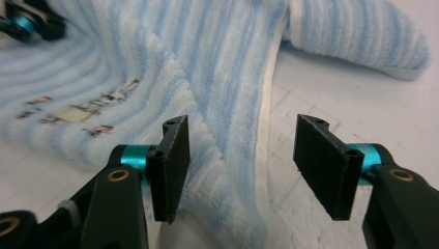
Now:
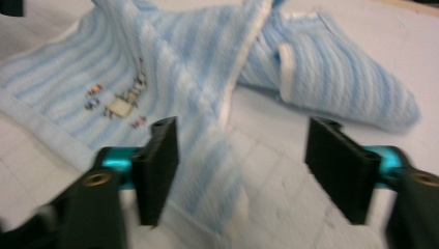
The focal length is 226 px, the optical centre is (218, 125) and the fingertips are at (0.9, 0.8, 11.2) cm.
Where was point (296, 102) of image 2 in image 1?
[306, 48]
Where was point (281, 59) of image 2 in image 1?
[290, 9]
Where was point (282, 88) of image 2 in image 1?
[292, 36]
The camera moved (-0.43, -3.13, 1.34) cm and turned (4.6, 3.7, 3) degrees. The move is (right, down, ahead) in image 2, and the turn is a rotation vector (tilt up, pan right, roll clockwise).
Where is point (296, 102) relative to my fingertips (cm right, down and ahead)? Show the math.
Same point in image 1: (306, 48)
Lens distortion: small
Corrected for the turn = (306, 48) rotated by (-4.6, -3.7, -3) degrees = (284, 65)
Shift in y = 65 − 102 = -37 px
Pixels from centre = 65 − 125 = -60 px
Depth = (focal length × move down − pixels from centre × move ahead) / shift = (226 × (-3.13) − (-60) × 1.34) / (-37) = (-707.38 − (-80.4)) / (-37) = -626.98 / (-37) = 16.9 cm
Right of the camera = (x − centre x) × depth / focal length = (296 − 218) × 16.9 / 226 = 5.8 cm
Down from the camera = (y − centre y) × depth / focal length = (102 − 125) × 16.9 / 226 = -1.7 cm
Offset = (right, down, depth) − fingertips = (5.8, -1.7, 16.9) − (0.9, 0.8, 11.2) = (4.9, -2.5, 5.7) cm
Between the fingers? no
